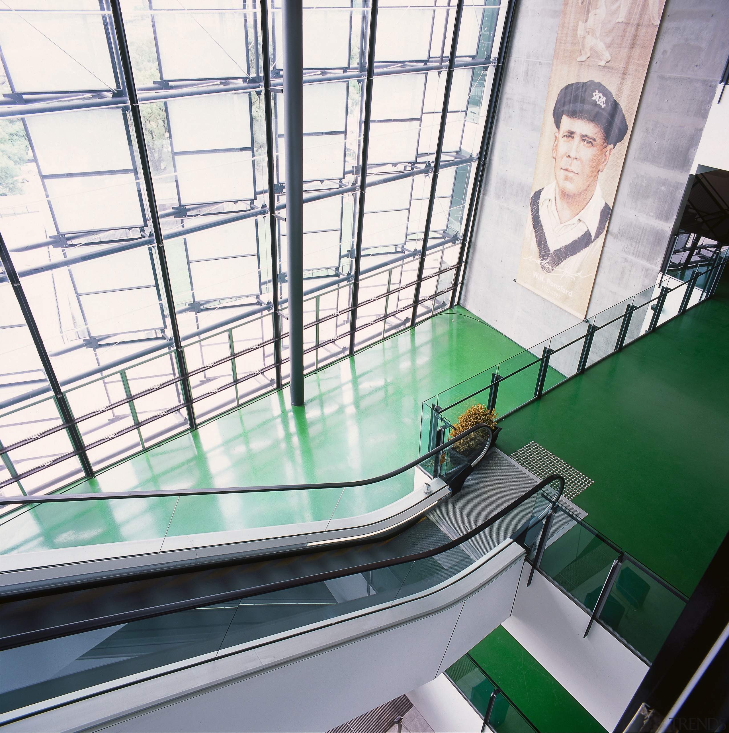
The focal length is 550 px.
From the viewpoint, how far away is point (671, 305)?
9695 mm

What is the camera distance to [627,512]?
6.54 metres

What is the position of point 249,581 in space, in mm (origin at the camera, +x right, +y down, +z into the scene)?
(-1078, 2021, 5207)

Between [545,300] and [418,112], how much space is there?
5.05 metres

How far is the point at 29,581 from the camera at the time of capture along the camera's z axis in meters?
4.36

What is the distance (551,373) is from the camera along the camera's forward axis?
26.9ft

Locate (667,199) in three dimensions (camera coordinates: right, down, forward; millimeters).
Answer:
(5455, -3002, 9953)

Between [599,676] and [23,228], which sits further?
[23,228]

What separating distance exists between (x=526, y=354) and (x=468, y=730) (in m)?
5.99

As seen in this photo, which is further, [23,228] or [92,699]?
[23,228]

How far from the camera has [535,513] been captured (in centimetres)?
585

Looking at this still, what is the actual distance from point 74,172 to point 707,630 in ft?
29.7

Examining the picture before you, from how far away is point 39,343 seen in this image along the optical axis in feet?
28.1

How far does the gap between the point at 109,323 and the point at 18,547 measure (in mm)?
5005

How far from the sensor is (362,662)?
467 cm

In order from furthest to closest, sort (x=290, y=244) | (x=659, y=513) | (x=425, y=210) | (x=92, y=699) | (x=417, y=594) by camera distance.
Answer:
(x=425, y=210)
(x=290, y=244)
(x=659, y=513)
(x=417, y=594)
(x=92, y=699)

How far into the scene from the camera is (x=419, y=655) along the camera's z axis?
5266mm

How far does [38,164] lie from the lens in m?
7.78

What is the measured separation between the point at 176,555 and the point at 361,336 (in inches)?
347

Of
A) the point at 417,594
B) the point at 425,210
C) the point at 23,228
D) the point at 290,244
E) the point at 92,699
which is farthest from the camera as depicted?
the point at 425,210

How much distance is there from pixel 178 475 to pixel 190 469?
0.79 feet

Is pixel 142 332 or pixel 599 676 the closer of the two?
pixel 599 676

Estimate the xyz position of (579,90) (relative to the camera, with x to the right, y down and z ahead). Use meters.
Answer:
(4.21, -5.40, 10.84)
